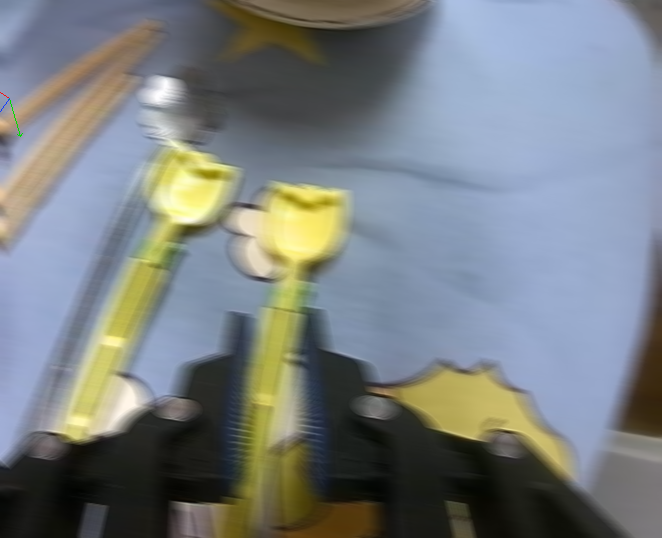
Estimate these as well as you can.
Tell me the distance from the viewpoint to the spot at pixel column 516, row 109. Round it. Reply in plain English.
About 0.15 metres from the camera.
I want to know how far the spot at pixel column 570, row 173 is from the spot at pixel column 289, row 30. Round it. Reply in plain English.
Approximately 0.12 metres.
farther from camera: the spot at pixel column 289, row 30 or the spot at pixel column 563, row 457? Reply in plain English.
The spot at pixel column 289, row 30 lies farther out.
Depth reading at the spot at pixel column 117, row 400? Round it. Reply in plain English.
Roughly 0.12 metres from the viewpoint.
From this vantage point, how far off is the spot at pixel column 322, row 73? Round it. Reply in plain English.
Looks like 0.15 metres.
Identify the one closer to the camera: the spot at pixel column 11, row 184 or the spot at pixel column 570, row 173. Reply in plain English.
The spot at pixel column 11, row 184 is closer.
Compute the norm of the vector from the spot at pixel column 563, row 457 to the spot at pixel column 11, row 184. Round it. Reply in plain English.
roughly 0.23 metres
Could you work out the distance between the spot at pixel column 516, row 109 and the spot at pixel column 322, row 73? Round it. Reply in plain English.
Looks like 0.08 metres.
